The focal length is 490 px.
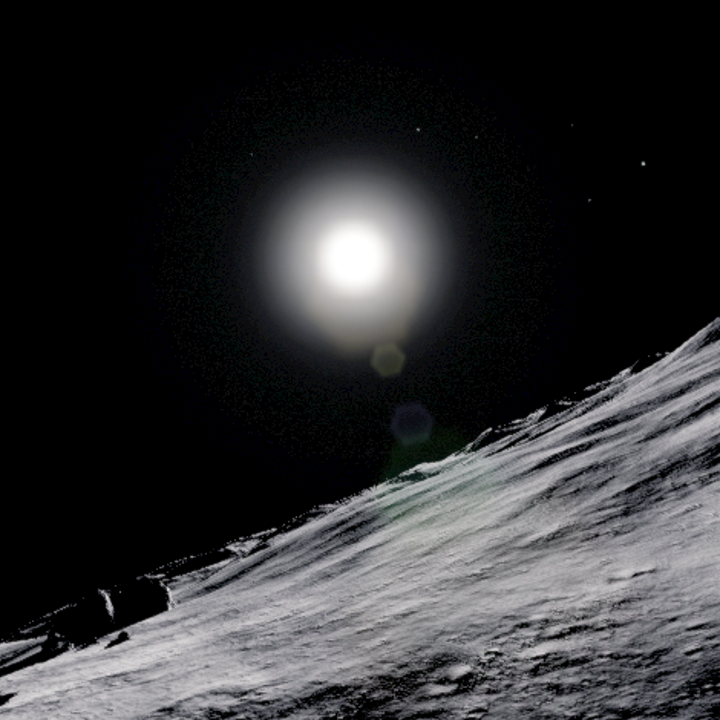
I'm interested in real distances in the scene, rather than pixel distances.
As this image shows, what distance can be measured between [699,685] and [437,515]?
57892 millimetres

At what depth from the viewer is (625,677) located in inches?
563

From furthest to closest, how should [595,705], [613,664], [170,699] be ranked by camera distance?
[170,699]
[613,664]
[595,705]

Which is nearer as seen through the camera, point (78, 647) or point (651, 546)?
point (651, 546)

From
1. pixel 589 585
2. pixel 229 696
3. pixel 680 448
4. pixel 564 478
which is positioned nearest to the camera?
pixel 589 585

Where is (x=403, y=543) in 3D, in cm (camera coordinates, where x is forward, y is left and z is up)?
(5887, -561, -2297)

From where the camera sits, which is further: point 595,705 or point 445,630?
point 445,630

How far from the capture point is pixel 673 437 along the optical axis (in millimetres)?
47057

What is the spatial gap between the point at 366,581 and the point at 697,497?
29.0 metres

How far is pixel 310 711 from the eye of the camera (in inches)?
849

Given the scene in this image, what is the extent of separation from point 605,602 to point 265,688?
18502 mm

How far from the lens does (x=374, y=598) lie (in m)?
36.8

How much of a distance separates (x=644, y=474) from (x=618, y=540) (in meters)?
14.4

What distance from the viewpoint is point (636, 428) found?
2506 inches

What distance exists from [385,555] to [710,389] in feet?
158

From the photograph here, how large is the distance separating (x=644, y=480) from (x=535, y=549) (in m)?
12.2

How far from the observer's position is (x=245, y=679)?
2843 centimetres

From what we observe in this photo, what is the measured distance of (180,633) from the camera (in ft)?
184

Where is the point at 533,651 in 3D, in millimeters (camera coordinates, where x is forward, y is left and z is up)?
(18354, -6987, -11760)

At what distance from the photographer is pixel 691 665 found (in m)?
13.3

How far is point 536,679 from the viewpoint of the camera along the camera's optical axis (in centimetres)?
1645

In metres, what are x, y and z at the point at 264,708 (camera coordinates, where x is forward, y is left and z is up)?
(23.64, 4.64, -17.39)
